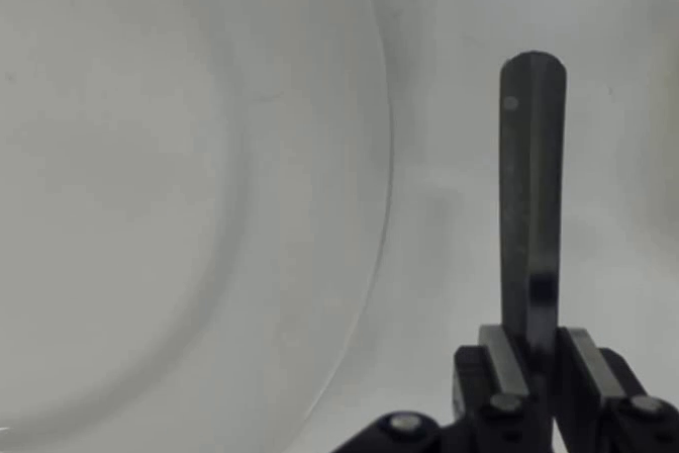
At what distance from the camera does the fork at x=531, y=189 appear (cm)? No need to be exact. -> About 16 cm
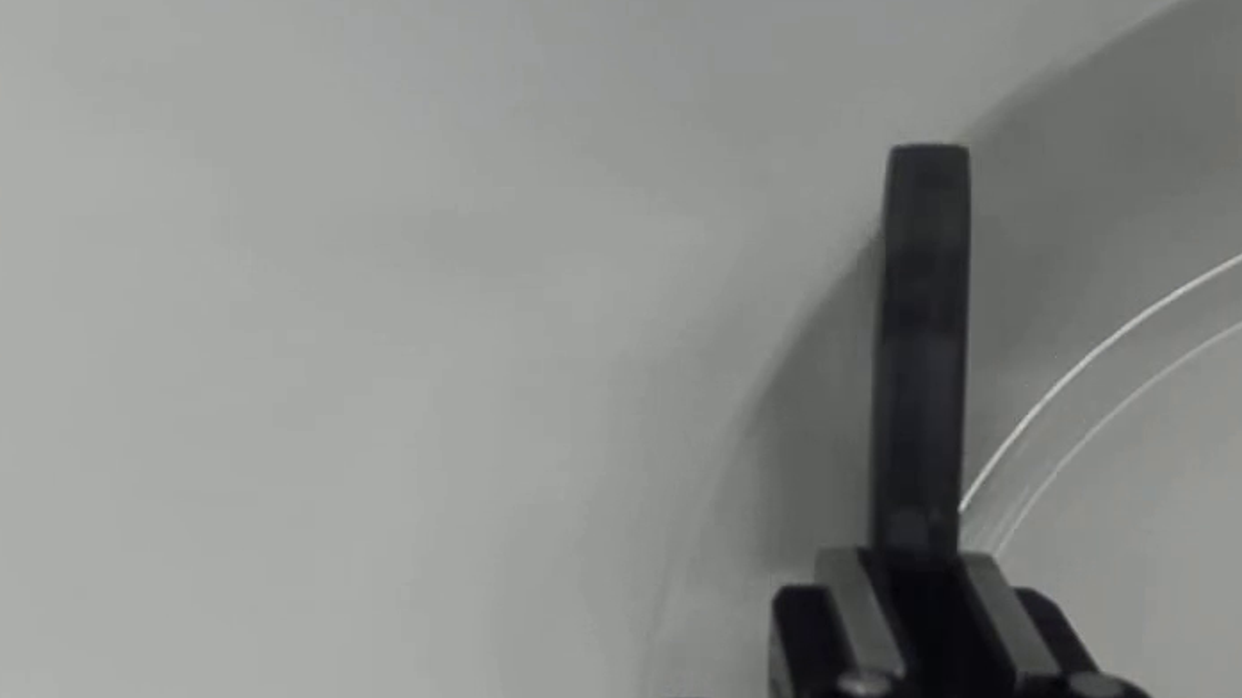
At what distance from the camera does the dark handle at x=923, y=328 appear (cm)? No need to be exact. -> About 16 cm
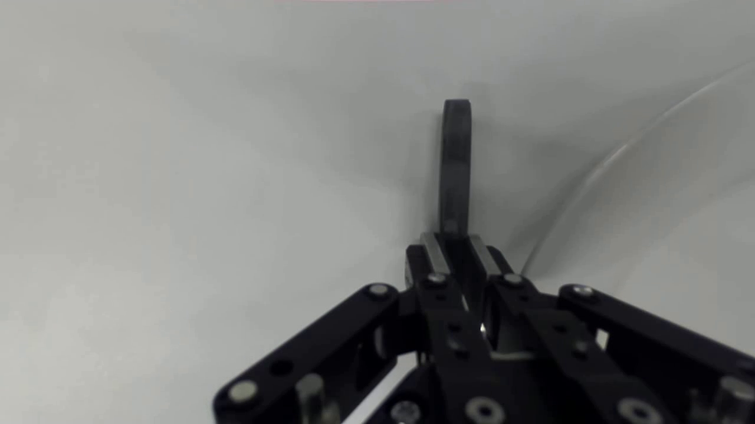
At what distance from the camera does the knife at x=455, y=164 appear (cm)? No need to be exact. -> About 16 cm
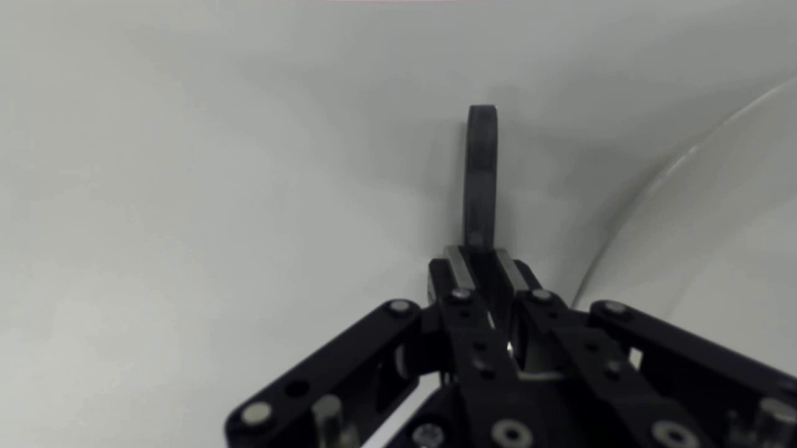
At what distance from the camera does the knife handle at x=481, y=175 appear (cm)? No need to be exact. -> About 16 cm
